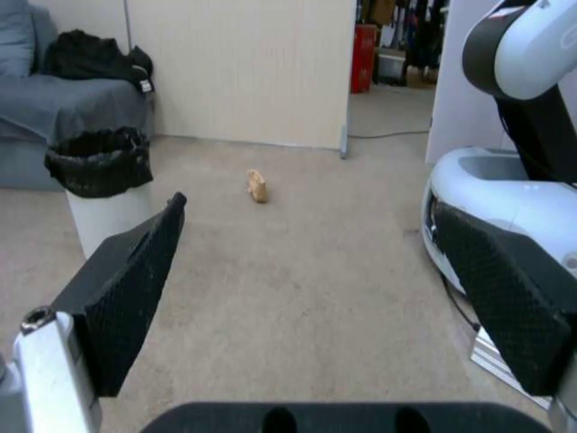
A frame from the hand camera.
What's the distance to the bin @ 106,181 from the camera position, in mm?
737
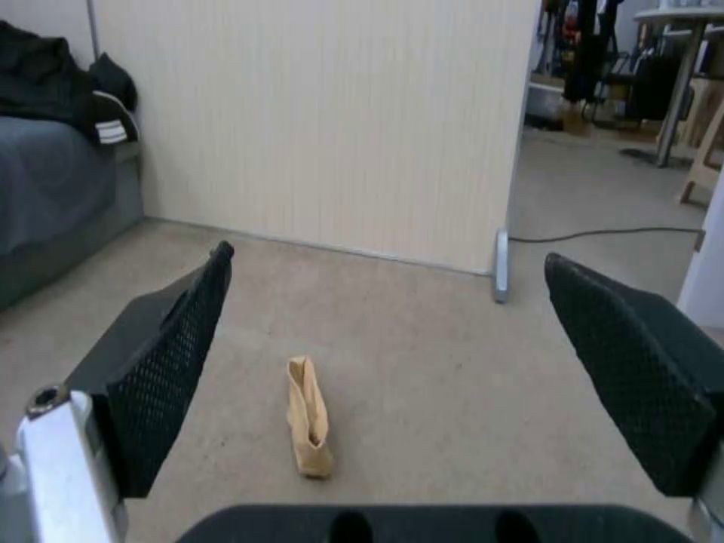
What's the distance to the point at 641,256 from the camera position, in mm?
1309
